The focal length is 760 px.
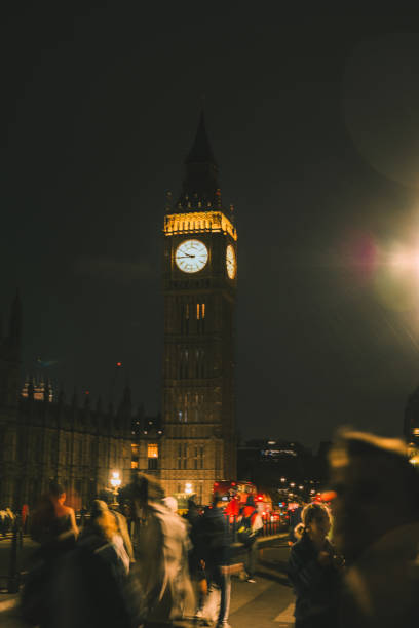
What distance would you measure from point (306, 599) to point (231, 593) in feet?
34.4

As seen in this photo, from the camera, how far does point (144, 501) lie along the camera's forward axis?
25.6 ft

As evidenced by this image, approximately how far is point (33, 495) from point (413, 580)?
2547 inches

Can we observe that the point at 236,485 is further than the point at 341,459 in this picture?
Yes

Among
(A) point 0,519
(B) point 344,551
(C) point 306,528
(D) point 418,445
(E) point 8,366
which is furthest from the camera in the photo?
(E) point 8,366

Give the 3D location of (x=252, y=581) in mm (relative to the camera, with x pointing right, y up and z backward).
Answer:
(997, -6260, -17750)

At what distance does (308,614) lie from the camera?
207 inches

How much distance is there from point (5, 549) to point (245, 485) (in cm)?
1873

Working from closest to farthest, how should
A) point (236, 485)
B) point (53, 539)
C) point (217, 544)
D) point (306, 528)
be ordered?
1. point (53, 539)
2. point (306, 528)
3. point (217, 544)
4. point (236, 485)

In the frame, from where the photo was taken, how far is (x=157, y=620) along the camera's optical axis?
24.5 ft

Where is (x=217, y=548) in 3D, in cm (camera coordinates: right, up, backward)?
(11, -341, -1103)

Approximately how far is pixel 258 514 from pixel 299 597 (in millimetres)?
15483

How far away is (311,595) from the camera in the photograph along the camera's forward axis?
562 centimetres

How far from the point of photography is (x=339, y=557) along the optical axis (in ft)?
20.6

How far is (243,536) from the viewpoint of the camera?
16375mm

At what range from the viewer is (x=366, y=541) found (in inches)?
101

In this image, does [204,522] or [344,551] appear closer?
[344,551]

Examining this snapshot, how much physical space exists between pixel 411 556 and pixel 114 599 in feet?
6.06

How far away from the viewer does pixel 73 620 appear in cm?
363

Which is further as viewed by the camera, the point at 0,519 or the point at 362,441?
the point at 0,519

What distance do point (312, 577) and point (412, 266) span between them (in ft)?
47.3

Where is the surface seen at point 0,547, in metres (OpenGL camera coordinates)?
(-7.70, -8.60, -27.94)

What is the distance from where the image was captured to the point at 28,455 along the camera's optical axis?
64.3 m
